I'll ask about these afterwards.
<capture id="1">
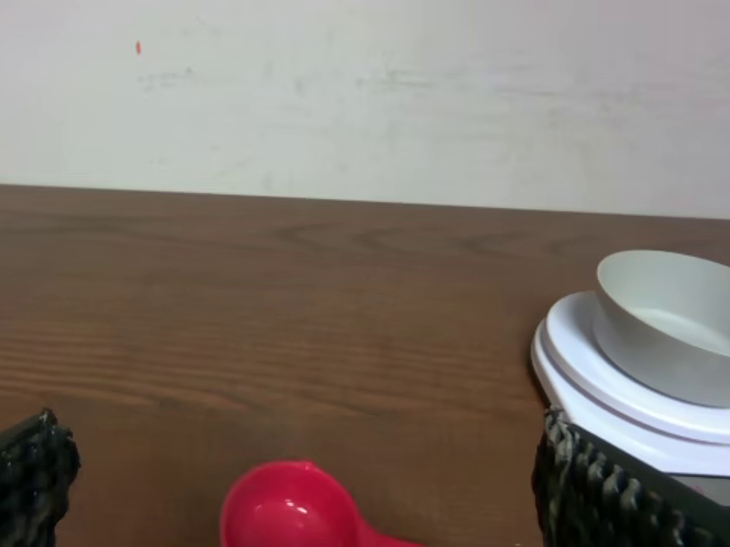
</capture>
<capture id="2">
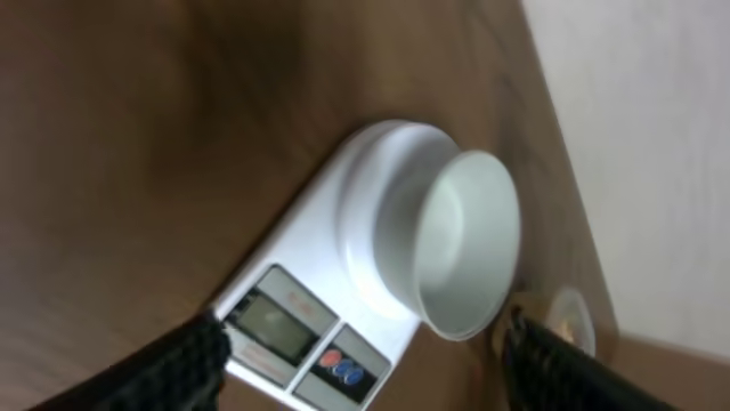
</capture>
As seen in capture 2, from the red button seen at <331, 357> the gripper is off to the right.
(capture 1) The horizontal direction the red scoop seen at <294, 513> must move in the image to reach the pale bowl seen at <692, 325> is right.
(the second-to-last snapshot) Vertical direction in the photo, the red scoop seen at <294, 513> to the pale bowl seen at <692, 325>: up.
